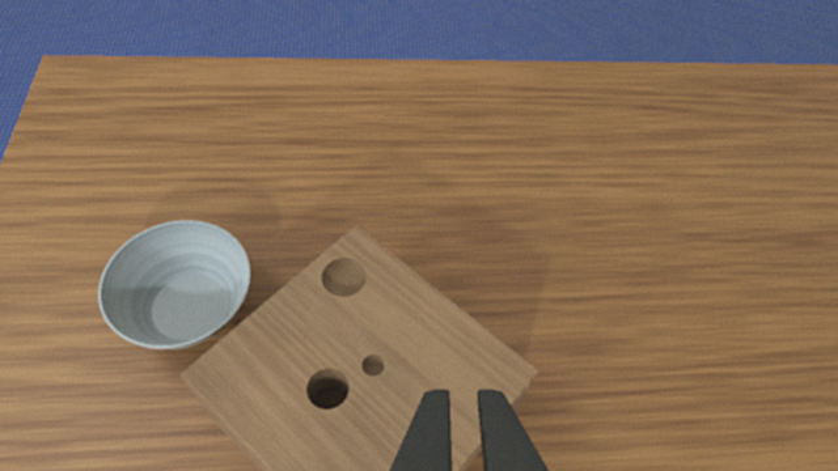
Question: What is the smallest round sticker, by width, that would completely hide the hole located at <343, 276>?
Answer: 2.3 cm

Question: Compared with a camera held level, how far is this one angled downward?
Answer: 57°

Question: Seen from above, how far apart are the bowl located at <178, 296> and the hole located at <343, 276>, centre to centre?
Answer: 9.6 cm

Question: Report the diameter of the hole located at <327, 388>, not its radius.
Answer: 2.0 cm

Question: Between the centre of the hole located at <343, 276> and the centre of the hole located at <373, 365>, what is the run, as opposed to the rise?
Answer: 5.1 cm

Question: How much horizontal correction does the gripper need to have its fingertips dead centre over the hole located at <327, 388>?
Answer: 6.5 cm

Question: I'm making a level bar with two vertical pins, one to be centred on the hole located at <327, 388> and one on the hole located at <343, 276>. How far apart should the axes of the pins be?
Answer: 6.0 cm

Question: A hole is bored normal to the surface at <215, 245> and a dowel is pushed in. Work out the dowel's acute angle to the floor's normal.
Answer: 64°

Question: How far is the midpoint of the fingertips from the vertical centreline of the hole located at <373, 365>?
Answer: 6.5 cm

